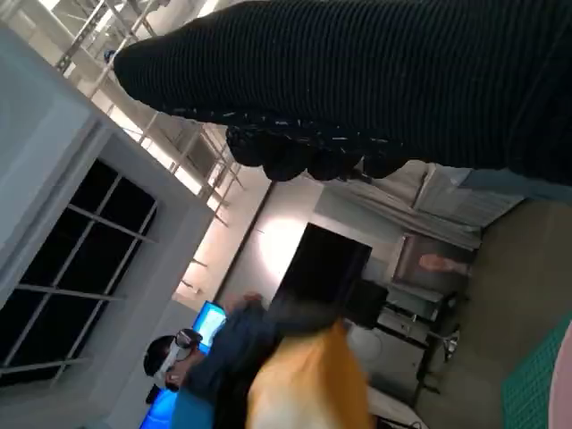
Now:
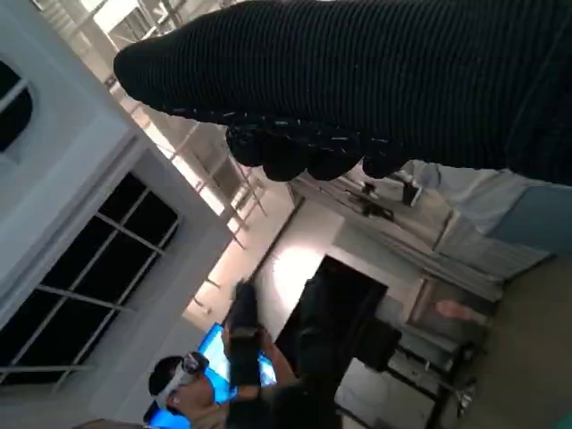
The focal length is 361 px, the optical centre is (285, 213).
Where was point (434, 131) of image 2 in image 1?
on the gripper
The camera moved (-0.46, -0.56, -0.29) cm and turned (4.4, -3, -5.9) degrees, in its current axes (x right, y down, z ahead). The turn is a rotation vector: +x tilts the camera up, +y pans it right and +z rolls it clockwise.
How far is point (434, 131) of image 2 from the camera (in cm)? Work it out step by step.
In image 1: it moves with the camera, so can't triangulate
Estimated depth ≈ 6.1 cm
